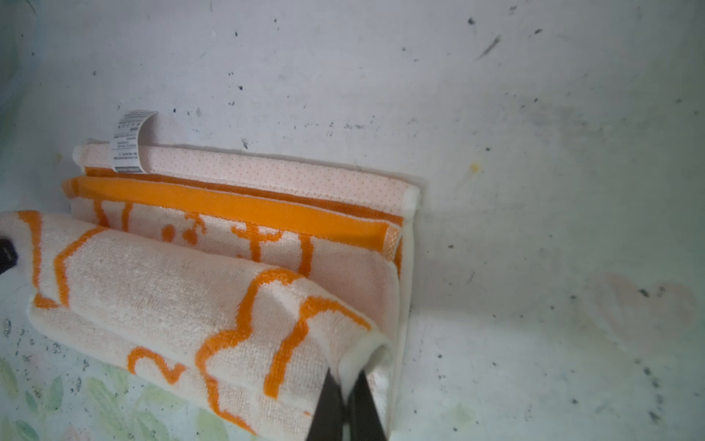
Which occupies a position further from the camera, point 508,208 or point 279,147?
point 279,147

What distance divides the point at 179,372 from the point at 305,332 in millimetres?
95

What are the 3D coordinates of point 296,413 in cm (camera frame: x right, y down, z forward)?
(-2.4, 8.4, 12.2)

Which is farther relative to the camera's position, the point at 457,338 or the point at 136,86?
the point at 136,86

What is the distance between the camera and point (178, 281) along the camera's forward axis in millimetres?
122

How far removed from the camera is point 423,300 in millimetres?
126

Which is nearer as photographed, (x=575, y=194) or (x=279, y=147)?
(x=575, y=194)

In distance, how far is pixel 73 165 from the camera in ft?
0.62

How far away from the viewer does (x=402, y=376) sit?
0.13 meters

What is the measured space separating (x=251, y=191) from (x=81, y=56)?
170mm

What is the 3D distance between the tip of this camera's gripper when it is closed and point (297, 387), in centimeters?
2.0

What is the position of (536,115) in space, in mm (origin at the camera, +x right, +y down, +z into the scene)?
(84, -48, 108)

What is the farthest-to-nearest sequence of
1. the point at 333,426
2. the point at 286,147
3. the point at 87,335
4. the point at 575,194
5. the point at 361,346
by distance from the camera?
the point at 87,335 → the point at 286,147 → the point at 575,194 → the point at 361,346 → the point at 333,426

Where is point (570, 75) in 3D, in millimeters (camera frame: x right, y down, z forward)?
(94, -62, 104)

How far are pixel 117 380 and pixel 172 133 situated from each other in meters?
0.18

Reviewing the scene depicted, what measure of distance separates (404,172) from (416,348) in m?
0.09

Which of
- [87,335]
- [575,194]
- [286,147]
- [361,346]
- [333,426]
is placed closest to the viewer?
[333,426]

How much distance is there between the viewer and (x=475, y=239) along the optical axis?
0.387 ft

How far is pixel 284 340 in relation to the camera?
0.344ft

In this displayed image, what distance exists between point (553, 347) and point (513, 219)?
0.188 feet

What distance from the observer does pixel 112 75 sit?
6.78 inches

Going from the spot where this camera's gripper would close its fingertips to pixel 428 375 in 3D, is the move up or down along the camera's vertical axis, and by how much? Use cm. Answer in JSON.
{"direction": "down", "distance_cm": 1.9}

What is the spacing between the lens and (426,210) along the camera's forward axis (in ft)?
0.40

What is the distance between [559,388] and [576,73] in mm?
129

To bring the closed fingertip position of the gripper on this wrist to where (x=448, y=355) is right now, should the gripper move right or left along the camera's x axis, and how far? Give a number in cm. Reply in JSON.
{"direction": "right", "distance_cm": 5.3}

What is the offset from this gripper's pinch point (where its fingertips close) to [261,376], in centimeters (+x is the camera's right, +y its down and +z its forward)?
(-3.4, 0.5, 0.8)

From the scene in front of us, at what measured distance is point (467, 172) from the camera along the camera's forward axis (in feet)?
0.38
